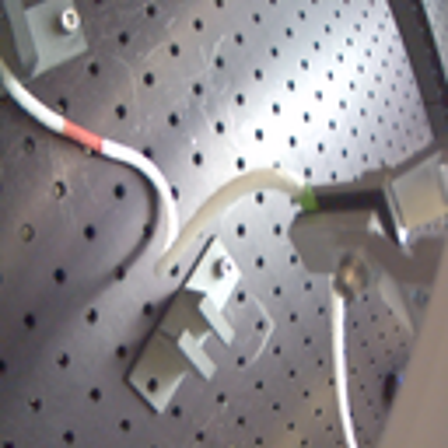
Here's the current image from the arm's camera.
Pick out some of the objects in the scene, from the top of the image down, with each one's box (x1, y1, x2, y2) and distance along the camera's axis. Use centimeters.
1. gray metal bracket: [0, 0, 88, 80], 16.9 cm
2. white cable: [0, 60, 63, 133], 15.9 cm
3. white cable: [102, 140, 178, 252], 19.4 cm
4. gray metal bracket: [130, 238, 242, 413], 21.4 cm

